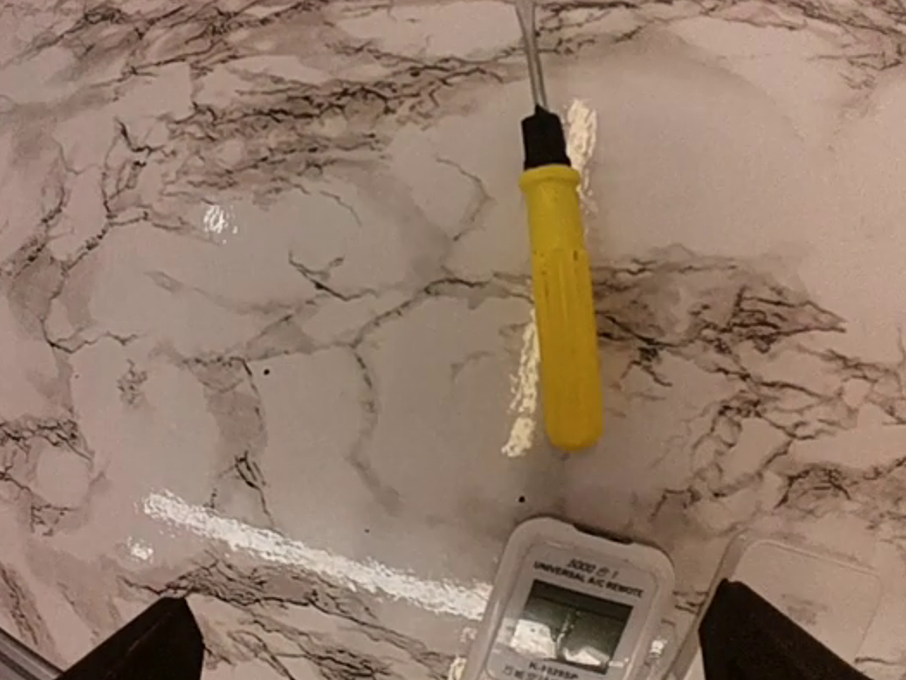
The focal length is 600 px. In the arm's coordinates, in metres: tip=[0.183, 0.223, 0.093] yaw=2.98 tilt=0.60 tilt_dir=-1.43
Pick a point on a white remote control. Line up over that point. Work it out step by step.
White remote control: pixel (554, 665)
Where the gripper would land: (502, 527)
Offset right in the image ≈ 0.018 m
Offset up in the image ≈ -0.038 m
Image right, in the arm's axes = (cos(yaw), sin(yaw)) = (cos(2.98), sin(2.98)) = (-0.987, 0.161)
Image up, in the arm's axes = (-sin(yaw), cos(yaw)) = (-0.161, -0.987)
Move = offset right * image right + offset up * image up = 0.018 * (-0.987, 0.161) + (-0.038) * (-0.161, -0.987) = (-0.012, 0.040) m
Target = tip + move = (0.183, 0.223) + (-0.012, 0.040) = (0.171, 0.263) m
Length of the move = sqrt((-0.012)^2 + 0.040^2) = 0.042 m
Already lined up (within 0.02 m)? 0.042 >= 0.02, so no
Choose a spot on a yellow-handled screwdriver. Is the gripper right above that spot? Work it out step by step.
Yellow-handled screwdriver: pixel (551, 182)
Where the gripper would land: (502, 527)
Offset right in the image ≈ 0.018 m
Offset up in the image ≈ 0.101 m
Image right, in the arm's axes = (cos(yaw), sin(yaw)) = (cos(2.98), sin(2.98)) = (-0.987, 0.161)
Image up, in the arm's axes = (-sin(yaw), cos(yaw)) = (-0.161, -0.987)
Move = offset right * image right + offset up * image up = 0.018 * (-0.987, 0.161) + 0.101 * (-0.161, -0.987) = (-0.034, -0.097) m
Target = tip + move = (0.183, 0.223) + (-0.034, -0.097) = (0.149, 0.126) m
Length of the move = sqrt((-0.034)^2 + (-0.097)^2) = 0.103 m
Lined up (within 0.02 m)? 0.103 >= 0.02, so no
